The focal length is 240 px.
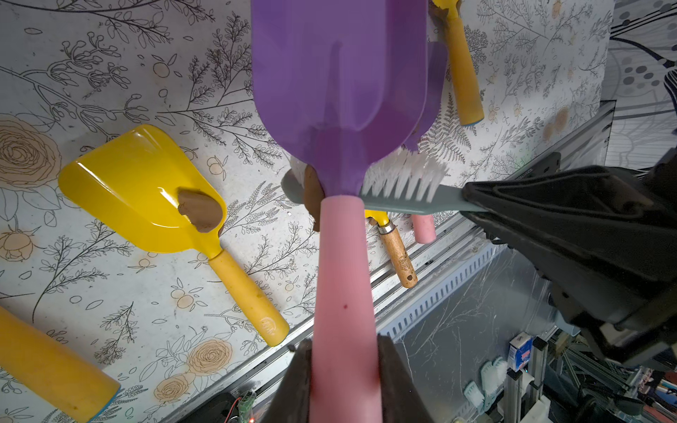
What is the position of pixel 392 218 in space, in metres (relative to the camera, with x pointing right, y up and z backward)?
(0.062, -0.007, -0.300)

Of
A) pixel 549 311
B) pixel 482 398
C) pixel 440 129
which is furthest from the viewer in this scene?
pixel 549 311

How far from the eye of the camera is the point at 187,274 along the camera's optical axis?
0.683 feet

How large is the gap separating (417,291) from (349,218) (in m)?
0.315

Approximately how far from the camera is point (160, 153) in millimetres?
161

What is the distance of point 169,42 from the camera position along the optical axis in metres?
0.163

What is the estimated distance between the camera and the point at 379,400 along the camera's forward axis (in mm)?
70

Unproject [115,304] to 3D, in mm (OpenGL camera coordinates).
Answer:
(-181, -69, -190)

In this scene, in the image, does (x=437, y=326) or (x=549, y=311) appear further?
(x=549, y=311)

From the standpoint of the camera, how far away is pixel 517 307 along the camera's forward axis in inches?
21.50

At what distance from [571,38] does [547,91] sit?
3.14 inches

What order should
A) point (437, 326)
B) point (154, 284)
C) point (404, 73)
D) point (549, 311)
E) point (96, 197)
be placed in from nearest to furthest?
1. point (404, 73)
2. point (96, 197)
3. point (154, 284)
4. point (437, 326)
5. point (549, 311)

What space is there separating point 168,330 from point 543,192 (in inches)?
11.79

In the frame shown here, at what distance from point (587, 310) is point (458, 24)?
0.264 metres

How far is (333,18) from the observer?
0.096 meters

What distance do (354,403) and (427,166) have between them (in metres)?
0.091

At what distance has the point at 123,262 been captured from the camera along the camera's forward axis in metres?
0.185

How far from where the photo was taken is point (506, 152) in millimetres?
374

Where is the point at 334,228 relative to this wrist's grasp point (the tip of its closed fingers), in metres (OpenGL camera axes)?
(-0.003, 0.045, 0.010)

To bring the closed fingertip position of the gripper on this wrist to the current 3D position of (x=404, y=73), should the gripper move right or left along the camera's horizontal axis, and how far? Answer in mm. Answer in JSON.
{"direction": "right", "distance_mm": 25}

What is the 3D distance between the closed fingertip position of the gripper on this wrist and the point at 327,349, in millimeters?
26

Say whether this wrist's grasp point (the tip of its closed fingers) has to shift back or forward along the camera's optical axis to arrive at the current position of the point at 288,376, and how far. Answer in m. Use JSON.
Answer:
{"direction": "back", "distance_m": 0.022}

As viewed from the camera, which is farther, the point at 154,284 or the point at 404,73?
the point at 154,284

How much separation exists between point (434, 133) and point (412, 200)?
0.708 feet

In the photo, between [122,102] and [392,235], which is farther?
[392,235]

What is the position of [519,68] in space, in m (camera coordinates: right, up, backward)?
(0.249, 0.190, -0.335)

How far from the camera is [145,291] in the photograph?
0.646 feet
